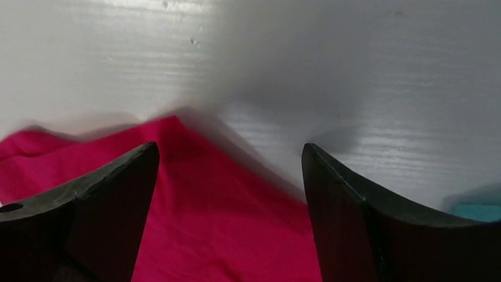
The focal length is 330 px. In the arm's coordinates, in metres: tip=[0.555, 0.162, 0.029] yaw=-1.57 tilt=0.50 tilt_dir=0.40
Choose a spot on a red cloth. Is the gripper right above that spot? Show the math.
Red cloth: pixel (227, 244)
Where the gripper would land: (232, 142)
Error right in the picture ≈ -0.002 m
Error up in the picture ≈ -0.062 m
Picture right, in the arm's axes = (cos(yaw), sin(yaw)) = (cos(-1.57), sin(-1.57)) = (0.001, -1.000)
Picture up, in the arm's axes = (-sin(yaw), cos(yaw)) = (1.000, 0.001)
Move = error right · picture right + error up · picture up = -0.002 · (0.001, -1.000) + (-0.062) · (1.000, 0.001) = (-0.062, 0.002) m
Target = tip + move = (0.555, 0.162) + (-0.062, 0.002) = (0.493, 0.164) m
Distance to move = √((-0.062)² + 0.002²) = 0.062 m
Lined up (within 0.02 m)? 0.062 ≥ 0.02, so no
